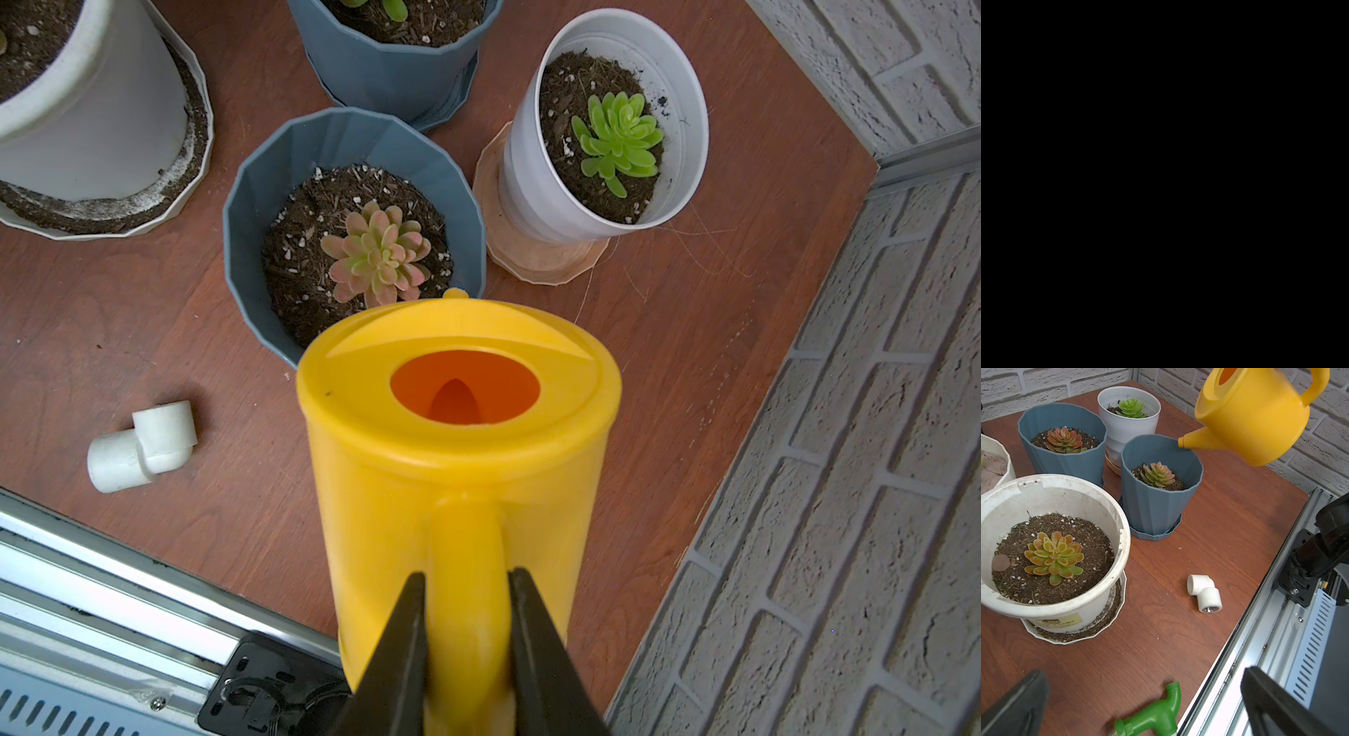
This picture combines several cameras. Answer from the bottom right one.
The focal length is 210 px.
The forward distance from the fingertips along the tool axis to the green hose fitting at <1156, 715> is 8.2 centimeters.
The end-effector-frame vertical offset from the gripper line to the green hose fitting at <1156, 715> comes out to 18.6 centimeters down.
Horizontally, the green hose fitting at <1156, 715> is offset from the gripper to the right.
